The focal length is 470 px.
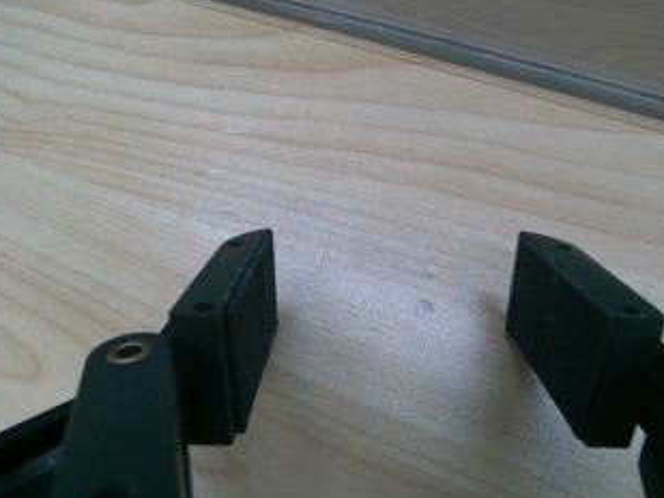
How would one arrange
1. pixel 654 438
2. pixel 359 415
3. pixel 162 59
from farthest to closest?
pixel 162 59 → pixel 359 415 → pixel 654 438

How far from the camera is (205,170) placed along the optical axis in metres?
0.133

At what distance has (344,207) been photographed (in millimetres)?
125

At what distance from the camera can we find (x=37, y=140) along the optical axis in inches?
5.56

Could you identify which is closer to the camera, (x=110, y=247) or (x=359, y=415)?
(x=359, y=415)

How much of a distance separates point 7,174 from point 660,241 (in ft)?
0.585

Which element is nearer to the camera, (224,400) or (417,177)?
(224,400)

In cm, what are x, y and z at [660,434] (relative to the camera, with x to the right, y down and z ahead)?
(4.4, 2.5, 6.0)

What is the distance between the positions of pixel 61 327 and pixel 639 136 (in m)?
0.164

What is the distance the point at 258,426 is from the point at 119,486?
5.6cm

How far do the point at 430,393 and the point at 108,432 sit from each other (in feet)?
0.223

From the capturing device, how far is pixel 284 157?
134 mm

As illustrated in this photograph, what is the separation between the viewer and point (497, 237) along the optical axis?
0.119 meters

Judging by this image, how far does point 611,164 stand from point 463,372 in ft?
0.252

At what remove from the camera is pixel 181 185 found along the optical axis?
0.131 metres

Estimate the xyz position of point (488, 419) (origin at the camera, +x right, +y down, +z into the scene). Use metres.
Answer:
(0.033, 0.036, 0.097)

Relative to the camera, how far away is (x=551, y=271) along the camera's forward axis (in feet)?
0.253

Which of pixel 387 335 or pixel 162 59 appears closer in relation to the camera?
pixel 387 335

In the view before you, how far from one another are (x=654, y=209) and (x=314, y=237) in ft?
0.300

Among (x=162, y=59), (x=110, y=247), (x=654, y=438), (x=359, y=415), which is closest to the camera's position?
(x=654, y=438)

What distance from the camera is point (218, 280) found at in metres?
0.076

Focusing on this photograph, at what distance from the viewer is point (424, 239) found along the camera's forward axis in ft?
0.391

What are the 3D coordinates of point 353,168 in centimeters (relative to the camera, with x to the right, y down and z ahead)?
(0.6, -2.3, 13.1)
